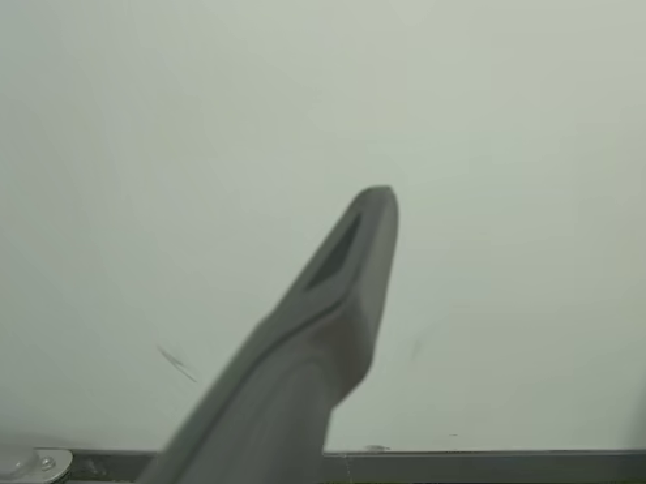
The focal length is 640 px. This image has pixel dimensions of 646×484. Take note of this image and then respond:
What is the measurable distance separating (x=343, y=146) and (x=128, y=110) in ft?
0.608

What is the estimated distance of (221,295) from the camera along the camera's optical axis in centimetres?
67.0

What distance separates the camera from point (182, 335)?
714 millimetres

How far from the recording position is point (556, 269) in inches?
21.24

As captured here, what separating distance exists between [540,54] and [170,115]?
312 mm

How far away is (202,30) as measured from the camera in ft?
1.735

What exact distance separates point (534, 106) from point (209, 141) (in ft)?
0.902

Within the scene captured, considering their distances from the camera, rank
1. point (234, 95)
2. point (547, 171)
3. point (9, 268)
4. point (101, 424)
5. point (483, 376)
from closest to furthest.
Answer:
point (547, 171) < point (234, 95) < point (483, 376) < point (9, 268) < point (101, 424)

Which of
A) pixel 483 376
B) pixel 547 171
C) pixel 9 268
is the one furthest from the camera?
pixel 9 268

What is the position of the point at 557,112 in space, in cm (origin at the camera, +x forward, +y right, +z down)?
(46.5, 17.5, -9.7)

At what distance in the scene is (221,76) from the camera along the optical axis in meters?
0.545

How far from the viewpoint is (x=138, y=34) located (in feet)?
1.800

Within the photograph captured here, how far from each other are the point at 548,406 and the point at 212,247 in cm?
35.8

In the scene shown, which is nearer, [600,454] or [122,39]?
[122,39]

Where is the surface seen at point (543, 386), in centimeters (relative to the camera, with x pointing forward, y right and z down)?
(61.5, 21.1, 14.3)

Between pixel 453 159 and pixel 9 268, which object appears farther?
pixel 9 268

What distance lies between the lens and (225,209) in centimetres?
61.4

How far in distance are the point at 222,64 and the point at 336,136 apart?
104 mm

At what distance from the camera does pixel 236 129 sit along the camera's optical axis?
56.6 centimetres

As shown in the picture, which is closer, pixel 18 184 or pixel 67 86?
pixel 67 86

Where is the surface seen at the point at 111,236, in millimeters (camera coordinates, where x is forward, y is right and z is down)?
(670, -191, -7)

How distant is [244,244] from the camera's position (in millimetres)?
629

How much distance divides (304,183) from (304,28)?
135 millimetres
